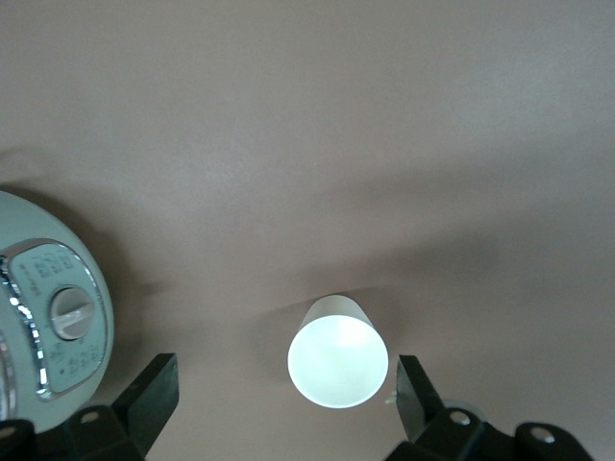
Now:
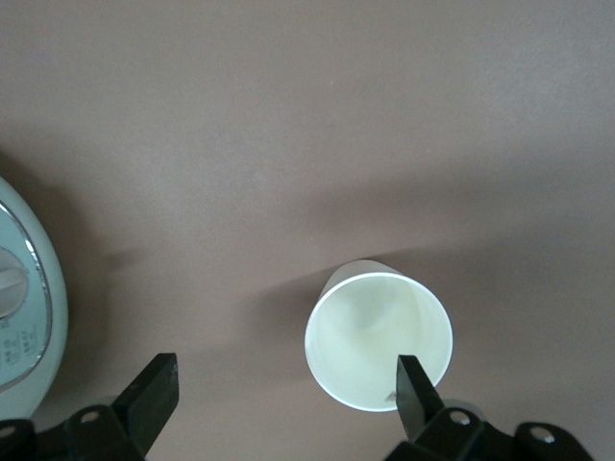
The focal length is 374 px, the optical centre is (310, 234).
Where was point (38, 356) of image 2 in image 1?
[99, 362]
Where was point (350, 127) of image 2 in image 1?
[329, 195]
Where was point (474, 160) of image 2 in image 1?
[421, 223]
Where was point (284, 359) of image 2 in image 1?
[276, 366]
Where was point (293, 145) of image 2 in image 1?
[286, 207]
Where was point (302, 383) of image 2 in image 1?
[289, 384]
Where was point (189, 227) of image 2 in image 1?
[206, 265]
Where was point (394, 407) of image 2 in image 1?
[349, 405]
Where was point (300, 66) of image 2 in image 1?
[292, 149]
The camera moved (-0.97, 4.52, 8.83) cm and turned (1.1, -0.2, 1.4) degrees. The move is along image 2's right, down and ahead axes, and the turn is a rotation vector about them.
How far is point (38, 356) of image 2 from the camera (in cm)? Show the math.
Same point in image 1: (99, 362)
Lens distortion: small
Corrected for the turn = (99, 362) rotated by (-1.1, 0.2, -1.4) degrees = (103, 375)
Parallax in x = 103 - 38 = 65 px
Pixels from centre = 103 - 310 = -207 px
Depth = (focal length · move right - pixels from centre · move ahead) / parallax = (374 · (-0.97) - (-207) · 8.83) / 65 = (-362.78 - (-1827.81)) / 65 = 1465.03 / 65 = 22.5 cm
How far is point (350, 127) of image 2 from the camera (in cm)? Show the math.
Same point in image 1: (329, 195)
Lens distortion: small
Corrected for the turn = (329, 195) rotated by (-1.1, 0.2, -1.4) degrees = (329, 202)
Parallax in y = 202 - 127 = 75 px
Pixels from centre = 202 - 234 = -32 px
Depth = (focal length · move down - pixels from centre · move ahead) / parallax = (374 · 4.52 - (-32) · 8.83) / 75 = (1690.48 - (-282.56)) / 75 = 1973.04 / 75 = 26.3 cm
